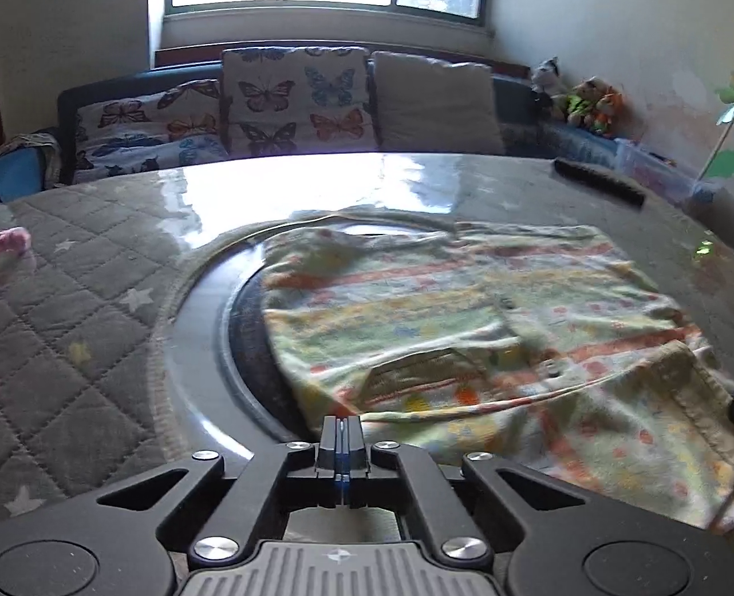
camera range to point (62, 406):
0.18m
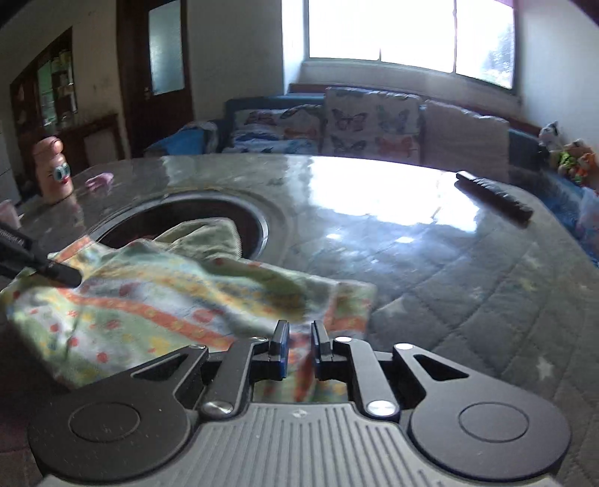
camera range to point (124, 64):
1.78m
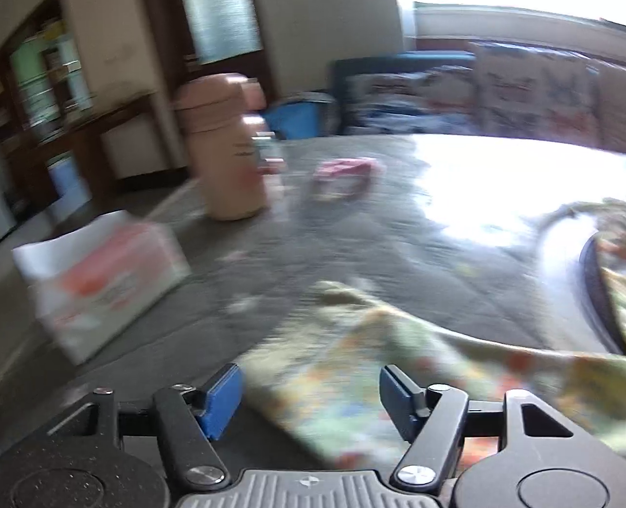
camera range to point (118, 89):
2.26m
